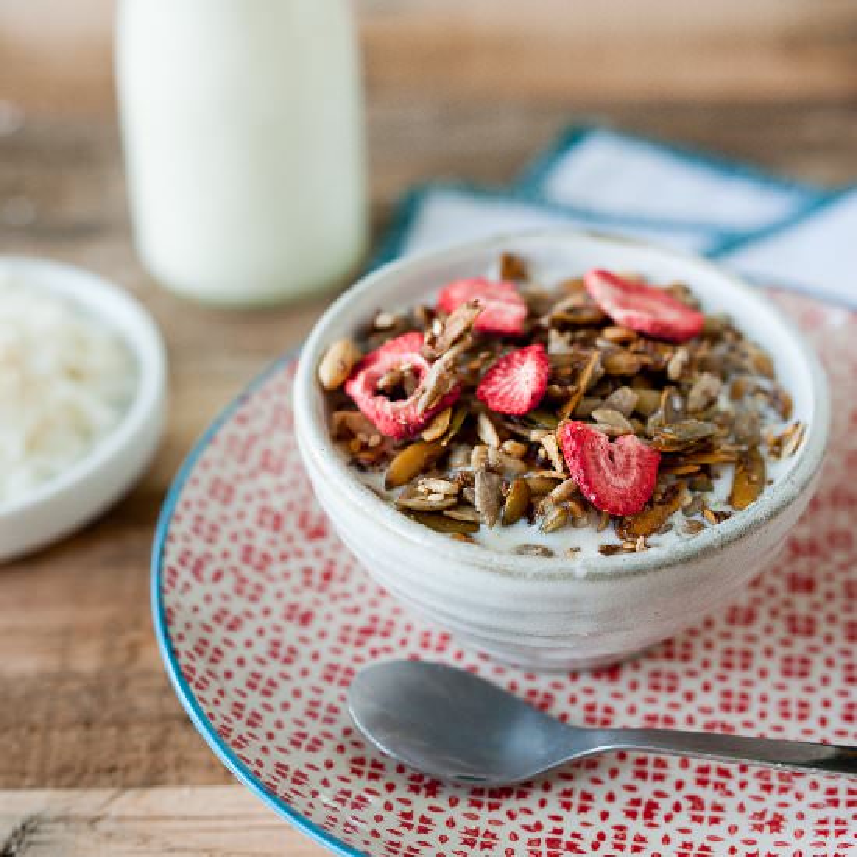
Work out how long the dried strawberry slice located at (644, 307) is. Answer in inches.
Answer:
~1.1 inches.
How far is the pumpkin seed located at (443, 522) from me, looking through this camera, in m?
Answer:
~0.379 meters.
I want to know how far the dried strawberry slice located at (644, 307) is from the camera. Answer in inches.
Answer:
~16.7 inches.
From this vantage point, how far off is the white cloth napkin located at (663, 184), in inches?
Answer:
~24.3 inches.
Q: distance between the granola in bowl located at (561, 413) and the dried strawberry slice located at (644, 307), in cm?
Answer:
~4.2 centimeters.
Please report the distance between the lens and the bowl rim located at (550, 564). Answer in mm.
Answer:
~363 millimeters.
